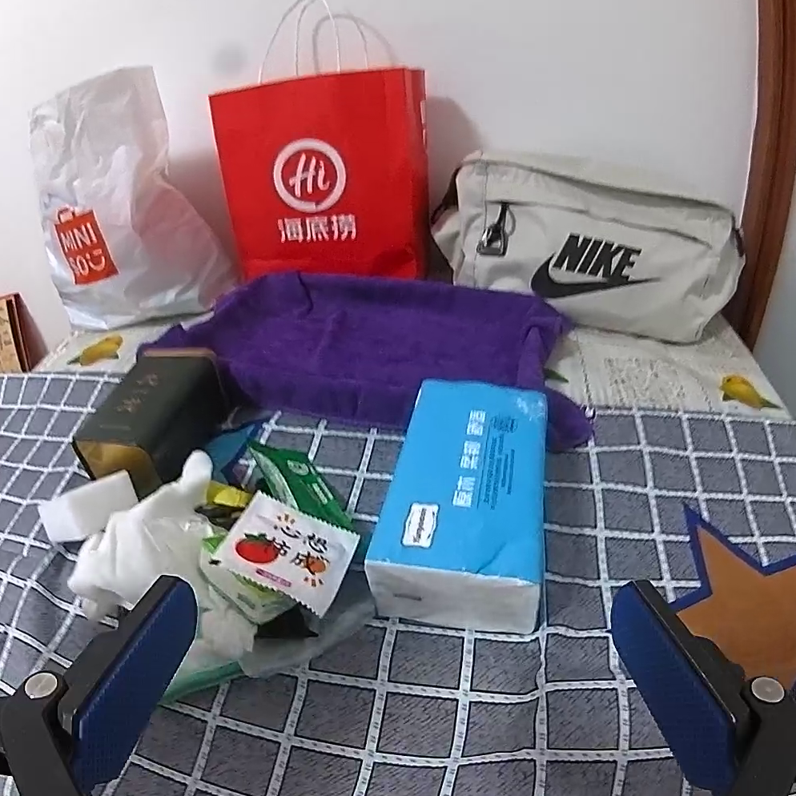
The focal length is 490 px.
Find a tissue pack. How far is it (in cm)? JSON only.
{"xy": [467, 504], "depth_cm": 25.4}
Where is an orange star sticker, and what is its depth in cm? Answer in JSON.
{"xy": [763, 617], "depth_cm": 23.8}
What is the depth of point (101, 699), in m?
0.06
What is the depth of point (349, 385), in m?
0.38
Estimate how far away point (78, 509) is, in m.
0.26
